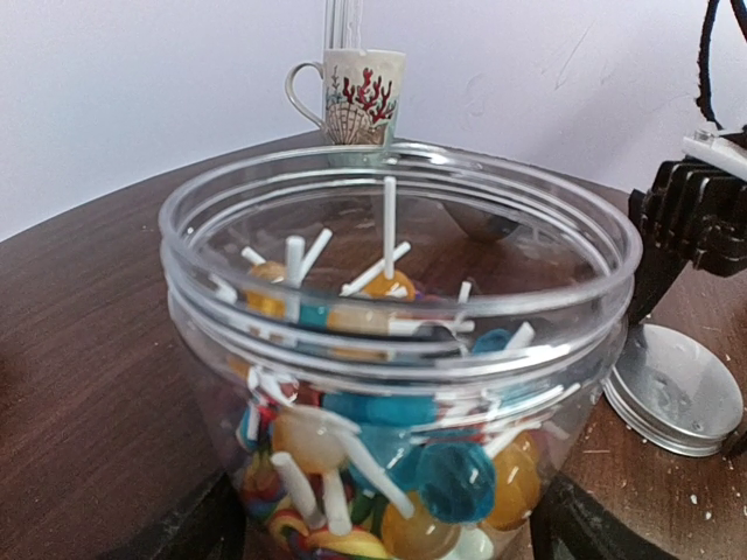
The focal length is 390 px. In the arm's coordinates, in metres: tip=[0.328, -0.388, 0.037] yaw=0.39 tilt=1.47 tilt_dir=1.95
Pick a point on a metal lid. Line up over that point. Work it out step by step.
Metal lid: at (675, 393)
Spot straight below the gripper: (382, 535)
Gap right in the picture: about 0.137 m
Gap up in the picture: about 0.050 m
Picture right, in the arm's axes = (cos(yaw), sin(yaw)) = (cos(0.39), sin(0.39)) = (0.925, 0.380)
Picture up, in the arm's axes = (-sin(yaw), cos(yaw)) = (-0.380, 0.925)
Move = gap right * picture right + gap up * picture up = 0.137 * (0.925, 0.380) + 0.050 * (-0.380, 0.925) = (0.108, 0.098) m
Target = tip + move = (0.328, -0.388) + (0.108, 0.098) = (0.436, -0.290) m
Length of the move = sqrt(0.108^2 + 0.098^2) = 0.146 m
Lined up before moving (within 0.02 m)? 0.146 >= 0.02, so no
